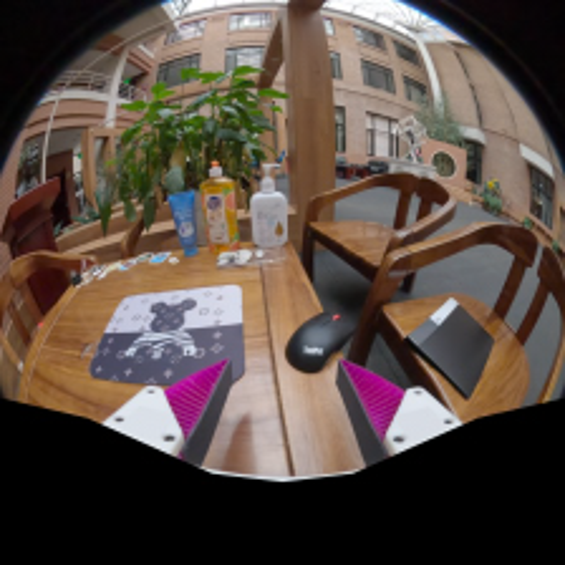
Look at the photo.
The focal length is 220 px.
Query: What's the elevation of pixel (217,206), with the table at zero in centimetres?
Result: About 11.6 centimetres.
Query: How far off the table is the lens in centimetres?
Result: About 22.0 centimetres.
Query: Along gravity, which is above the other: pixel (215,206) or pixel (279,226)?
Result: Pixel (215,206).
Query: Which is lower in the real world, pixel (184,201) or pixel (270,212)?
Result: Pixel (270,212).
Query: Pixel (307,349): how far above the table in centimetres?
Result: About 2.4 centimetres.
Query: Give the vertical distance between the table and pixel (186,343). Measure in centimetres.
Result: About 0.0 centimetres.
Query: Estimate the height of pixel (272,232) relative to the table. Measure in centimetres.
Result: About 3.7 centimetres.
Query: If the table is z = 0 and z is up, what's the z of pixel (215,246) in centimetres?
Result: About 2.0 centimetres.
